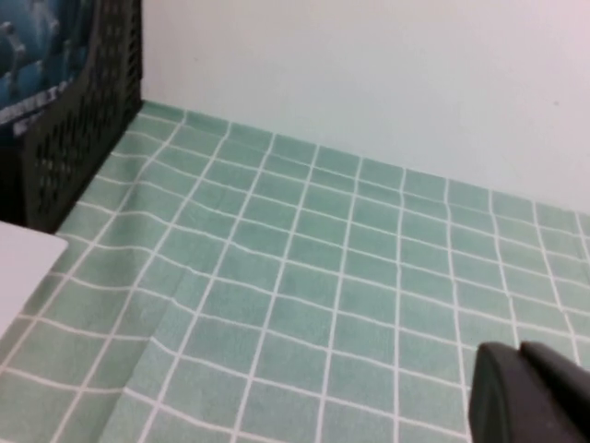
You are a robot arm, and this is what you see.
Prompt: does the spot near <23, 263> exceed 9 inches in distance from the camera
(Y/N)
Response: Y

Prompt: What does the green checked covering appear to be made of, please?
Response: It appears to be made of fabric.

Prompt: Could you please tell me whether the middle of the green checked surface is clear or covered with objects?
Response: The middle of the green checked surface is clear.

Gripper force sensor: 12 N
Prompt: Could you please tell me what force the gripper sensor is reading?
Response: 12 N

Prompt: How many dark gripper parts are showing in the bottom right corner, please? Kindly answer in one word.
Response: Two

